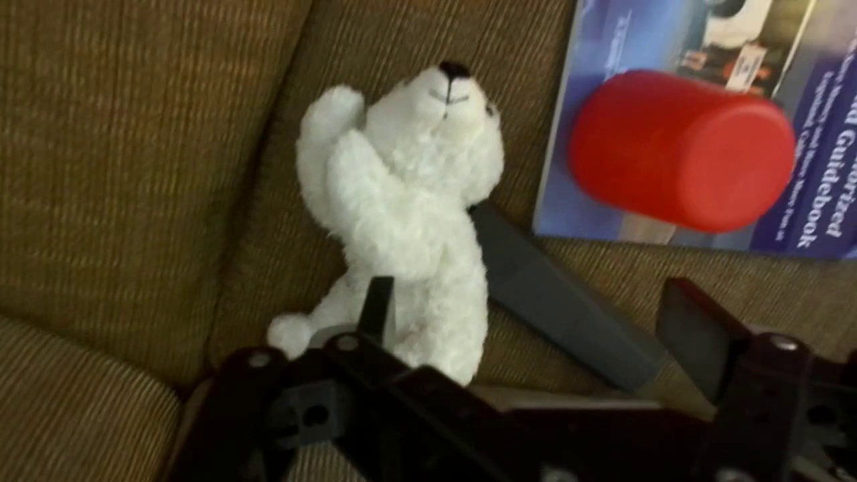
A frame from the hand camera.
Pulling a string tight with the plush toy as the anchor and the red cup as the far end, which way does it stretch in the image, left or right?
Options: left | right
right

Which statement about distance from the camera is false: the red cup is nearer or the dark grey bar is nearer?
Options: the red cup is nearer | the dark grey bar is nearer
the dark grey bar is nearer

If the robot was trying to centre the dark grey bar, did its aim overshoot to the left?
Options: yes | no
yes

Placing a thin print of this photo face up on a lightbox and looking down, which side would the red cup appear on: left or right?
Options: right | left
right

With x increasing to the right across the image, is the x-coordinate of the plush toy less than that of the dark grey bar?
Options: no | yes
yes

